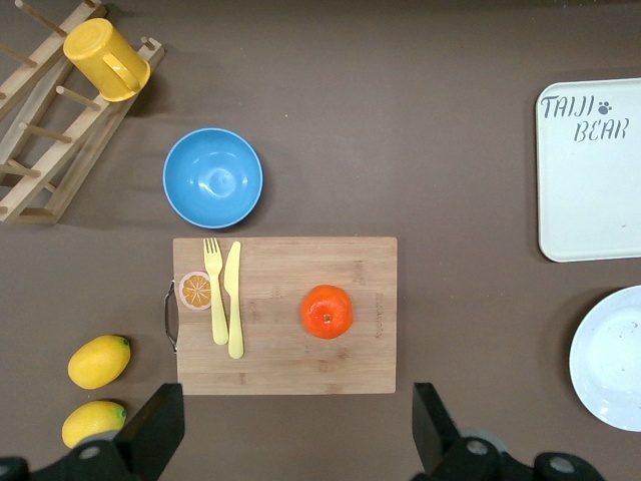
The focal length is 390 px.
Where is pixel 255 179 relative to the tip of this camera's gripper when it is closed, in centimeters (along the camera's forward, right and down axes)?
(38.1, -8.5, -15.4)

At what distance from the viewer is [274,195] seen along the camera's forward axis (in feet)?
1.895

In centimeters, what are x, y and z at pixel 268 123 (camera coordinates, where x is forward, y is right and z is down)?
(57.1, -8.1, -17.8)

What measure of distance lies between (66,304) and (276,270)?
0.325m

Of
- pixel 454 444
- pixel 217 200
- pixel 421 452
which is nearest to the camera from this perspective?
pixel 454 444

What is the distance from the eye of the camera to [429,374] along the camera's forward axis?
0.597 m

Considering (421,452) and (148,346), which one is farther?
(148,346)

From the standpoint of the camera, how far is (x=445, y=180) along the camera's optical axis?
57.9 cm

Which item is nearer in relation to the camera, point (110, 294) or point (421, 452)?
point (421, 452)

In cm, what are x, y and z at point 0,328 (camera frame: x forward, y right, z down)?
(58.4, -49.0, 12.6)

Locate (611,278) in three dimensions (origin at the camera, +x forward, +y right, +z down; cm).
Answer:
(59.2, 44.3, 5.1)

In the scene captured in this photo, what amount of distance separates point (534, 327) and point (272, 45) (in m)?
0.579

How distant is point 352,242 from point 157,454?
0.460 metres

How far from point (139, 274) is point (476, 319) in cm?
51.5

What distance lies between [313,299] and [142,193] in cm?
30.0

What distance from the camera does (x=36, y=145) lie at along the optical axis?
0.566m

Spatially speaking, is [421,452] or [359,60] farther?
[359,60]

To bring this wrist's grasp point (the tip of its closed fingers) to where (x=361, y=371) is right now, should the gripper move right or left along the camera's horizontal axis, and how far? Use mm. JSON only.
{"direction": "right", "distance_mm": 67}

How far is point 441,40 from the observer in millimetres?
567

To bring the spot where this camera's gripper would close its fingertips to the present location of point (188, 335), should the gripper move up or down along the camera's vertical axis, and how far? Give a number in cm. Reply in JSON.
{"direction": "down", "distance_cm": 7.2}

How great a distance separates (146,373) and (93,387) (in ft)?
0.236

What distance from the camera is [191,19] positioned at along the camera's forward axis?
56.0 cm

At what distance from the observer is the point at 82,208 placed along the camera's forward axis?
575 millimetres

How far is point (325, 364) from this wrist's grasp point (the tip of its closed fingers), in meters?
0.433

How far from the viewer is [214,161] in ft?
1.828

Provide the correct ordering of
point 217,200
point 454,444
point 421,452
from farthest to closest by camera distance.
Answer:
1. point 217,200
2. point 421,452
3. point 454,444

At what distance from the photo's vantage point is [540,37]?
0.569 m
